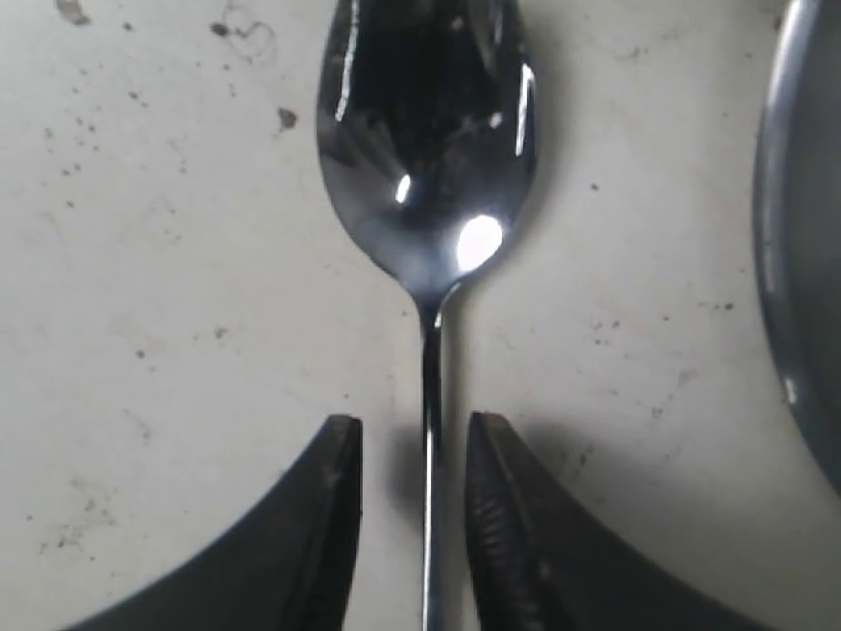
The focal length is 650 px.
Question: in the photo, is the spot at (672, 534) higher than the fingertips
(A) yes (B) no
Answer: B

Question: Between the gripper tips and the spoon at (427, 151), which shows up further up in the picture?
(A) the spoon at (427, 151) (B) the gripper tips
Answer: A

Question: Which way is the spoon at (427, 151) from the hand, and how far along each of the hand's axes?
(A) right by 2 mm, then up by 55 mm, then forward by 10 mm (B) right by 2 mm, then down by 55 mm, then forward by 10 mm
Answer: A

